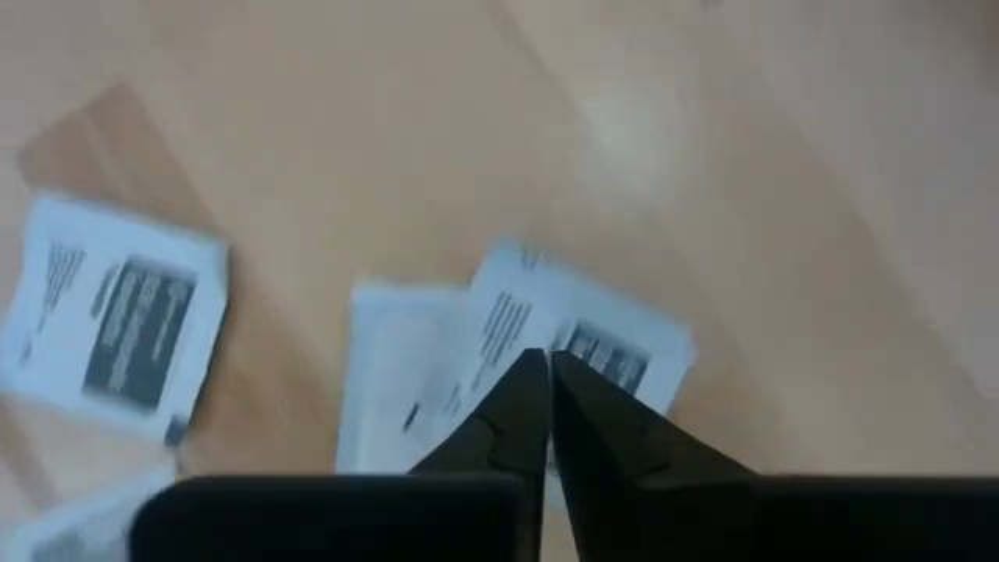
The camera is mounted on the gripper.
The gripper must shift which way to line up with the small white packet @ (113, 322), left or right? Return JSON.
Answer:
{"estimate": "left"}
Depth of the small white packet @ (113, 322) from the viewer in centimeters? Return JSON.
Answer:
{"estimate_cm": 11.4}
